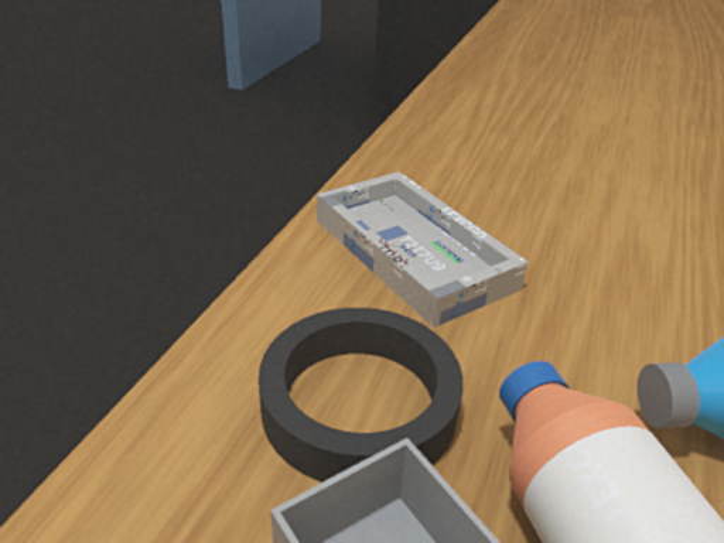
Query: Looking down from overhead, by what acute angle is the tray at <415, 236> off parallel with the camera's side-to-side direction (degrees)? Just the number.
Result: 57
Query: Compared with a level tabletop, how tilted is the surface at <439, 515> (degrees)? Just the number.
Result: 90
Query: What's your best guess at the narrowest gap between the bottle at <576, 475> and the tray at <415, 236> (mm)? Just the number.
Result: 81
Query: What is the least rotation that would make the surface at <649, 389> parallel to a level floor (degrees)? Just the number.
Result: 90
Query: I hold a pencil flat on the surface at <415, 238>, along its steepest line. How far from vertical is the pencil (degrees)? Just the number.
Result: 90
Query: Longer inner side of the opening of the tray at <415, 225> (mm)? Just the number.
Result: 122
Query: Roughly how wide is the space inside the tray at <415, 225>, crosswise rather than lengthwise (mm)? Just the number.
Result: 56
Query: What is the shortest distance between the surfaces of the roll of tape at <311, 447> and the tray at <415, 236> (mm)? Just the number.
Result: 26
